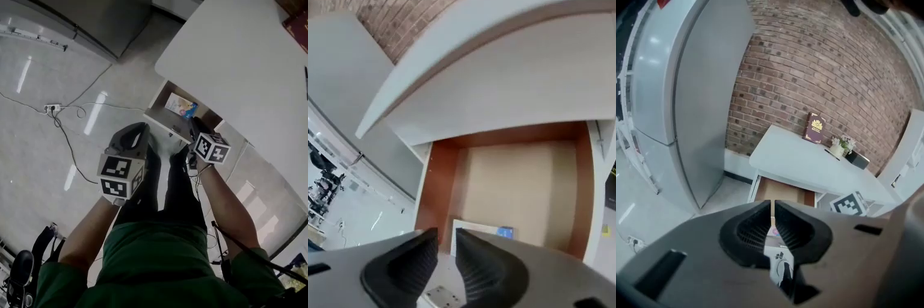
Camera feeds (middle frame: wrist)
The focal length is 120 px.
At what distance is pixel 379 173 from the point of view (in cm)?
50.7

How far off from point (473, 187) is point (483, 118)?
0.198 metres

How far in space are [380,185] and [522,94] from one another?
25.34 inches

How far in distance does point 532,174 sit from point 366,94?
0.726 m

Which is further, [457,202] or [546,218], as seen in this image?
[457,202]

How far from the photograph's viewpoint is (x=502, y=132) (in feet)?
0.820

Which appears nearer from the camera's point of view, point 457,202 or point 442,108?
point 442,108

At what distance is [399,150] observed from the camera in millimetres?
608

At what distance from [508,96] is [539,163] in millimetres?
182

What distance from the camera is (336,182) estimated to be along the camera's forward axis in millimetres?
3256

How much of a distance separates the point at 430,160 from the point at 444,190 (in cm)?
8.7

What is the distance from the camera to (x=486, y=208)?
0.252 meters

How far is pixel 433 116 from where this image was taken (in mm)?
153

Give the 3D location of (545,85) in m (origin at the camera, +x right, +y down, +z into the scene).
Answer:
(0.062, -0.050, 0.079)

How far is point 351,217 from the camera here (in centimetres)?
152.6

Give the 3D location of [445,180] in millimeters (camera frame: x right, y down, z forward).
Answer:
(-41, 66, 301)

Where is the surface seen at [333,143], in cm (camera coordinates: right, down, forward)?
(-51.2, -6.0, 34.3)

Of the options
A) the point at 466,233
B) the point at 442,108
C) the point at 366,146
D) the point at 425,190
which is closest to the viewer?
the point at 466,233

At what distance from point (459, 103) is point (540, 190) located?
20.7cm

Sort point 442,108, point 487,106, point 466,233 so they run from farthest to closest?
point 442,108 > point 487,106 > point 466,233

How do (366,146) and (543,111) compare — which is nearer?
(543,111)

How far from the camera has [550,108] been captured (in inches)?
3.57

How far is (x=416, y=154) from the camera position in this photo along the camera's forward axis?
0.274 meters
